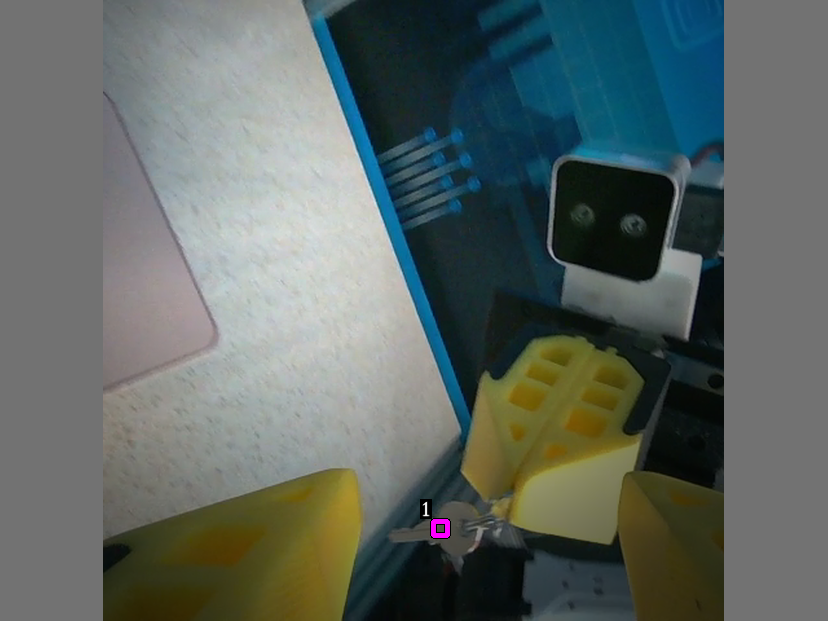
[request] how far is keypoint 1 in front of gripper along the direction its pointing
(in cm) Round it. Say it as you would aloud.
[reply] Three centimetres
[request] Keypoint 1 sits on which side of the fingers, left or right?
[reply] Left
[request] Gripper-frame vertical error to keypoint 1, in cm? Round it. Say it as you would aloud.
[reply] Five centimetres down
